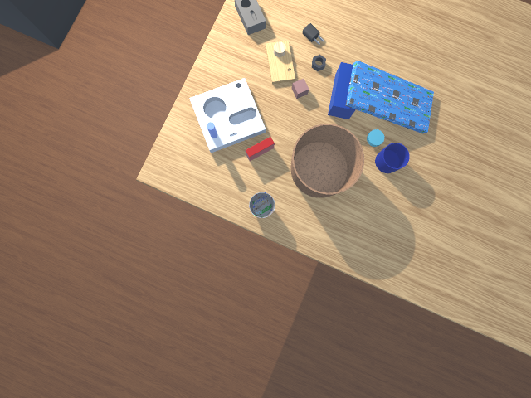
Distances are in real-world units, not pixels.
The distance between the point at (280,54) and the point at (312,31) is 102 millimeters.
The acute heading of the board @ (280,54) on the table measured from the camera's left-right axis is 81 deg.
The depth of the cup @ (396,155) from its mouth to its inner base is 51 millimeters.
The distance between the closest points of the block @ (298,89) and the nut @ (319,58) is 49 millimeters.
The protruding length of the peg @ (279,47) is 20 millimeters.
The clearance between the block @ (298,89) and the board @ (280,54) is 14 millimeters.
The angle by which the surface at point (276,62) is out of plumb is 90 deg.
